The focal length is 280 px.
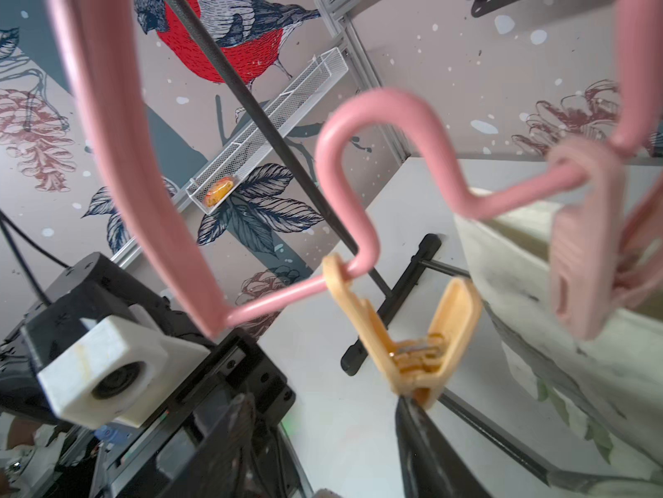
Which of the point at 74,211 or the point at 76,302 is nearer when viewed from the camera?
the point at 76,302

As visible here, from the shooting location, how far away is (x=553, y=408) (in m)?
0.351

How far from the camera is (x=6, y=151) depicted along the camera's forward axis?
1.545 feet

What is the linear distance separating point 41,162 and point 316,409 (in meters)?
0.672

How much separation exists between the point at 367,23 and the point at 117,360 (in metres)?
0.806

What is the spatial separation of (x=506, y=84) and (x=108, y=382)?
2.417 ft

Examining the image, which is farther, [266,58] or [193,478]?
[266,58]

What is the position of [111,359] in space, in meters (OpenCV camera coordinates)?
(-0.086, 0.040, 0.106)

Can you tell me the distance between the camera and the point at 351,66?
754 millimetres

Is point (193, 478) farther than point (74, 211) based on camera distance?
No

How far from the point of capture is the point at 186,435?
150 mm

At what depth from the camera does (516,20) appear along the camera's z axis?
49.0 cm

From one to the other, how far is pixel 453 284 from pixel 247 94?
0.306 m

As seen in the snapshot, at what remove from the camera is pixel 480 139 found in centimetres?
70.0

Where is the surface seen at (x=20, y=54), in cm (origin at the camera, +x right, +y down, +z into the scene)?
(-53.0, -30.8, 45.2)

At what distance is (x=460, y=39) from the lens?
57.2 cm

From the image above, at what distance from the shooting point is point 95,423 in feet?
0.370

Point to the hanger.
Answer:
[123,164]
